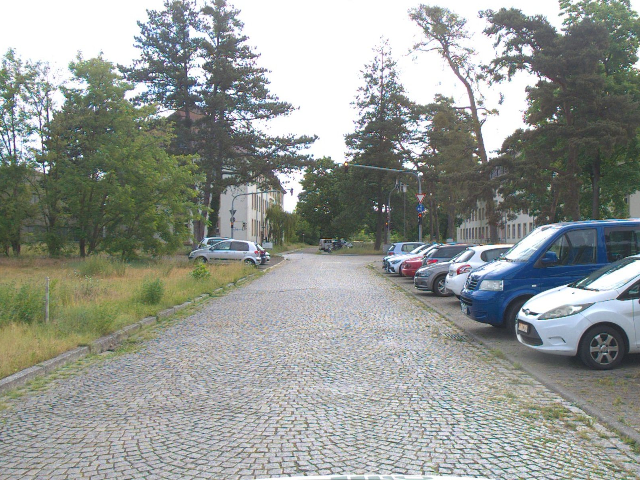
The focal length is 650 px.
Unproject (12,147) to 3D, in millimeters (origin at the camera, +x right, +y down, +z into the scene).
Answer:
(-15149, -4352, 32461)

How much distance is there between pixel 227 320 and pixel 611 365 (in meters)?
7.24

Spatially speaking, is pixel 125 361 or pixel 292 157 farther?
pixel 292 157

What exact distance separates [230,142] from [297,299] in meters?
40.9

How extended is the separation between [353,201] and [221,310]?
6311 centimetres

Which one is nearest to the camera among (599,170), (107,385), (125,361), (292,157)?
(107,385)

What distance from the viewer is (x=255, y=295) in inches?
738

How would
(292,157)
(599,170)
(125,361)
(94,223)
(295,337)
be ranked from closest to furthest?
(125,361) < (295,337) < (94,223) < (599,170) < (292,157)

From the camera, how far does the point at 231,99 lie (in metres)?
51.9

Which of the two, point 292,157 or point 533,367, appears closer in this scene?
point 533,367

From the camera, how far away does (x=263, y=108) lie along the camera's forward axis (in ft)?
177

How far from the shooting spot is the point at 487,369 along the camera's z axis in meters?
8.21

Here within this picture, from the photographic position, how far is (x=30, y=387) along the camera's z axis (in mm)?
7511

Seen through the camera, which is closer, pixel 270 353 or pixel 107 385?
pixel 107 385

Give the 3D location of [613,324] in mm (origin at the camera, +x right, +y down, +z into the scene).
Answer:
(3929, 1081, 8492)

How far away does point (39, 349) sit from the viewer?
8.80 meters

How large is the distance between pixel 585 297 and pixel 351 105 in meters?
72.5

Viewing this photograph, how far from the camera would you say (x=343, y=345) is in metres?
9.71

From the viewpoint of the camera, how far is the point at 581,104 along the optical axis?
119 ft

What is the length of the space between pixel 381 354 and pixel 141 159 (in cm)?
2666

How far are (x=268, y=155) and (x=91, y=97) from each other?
25225mm

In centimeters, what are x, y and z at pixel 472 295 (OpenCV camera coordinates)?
(267, 93, 1123)

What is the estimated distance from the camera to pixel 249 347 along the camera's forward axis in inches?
372
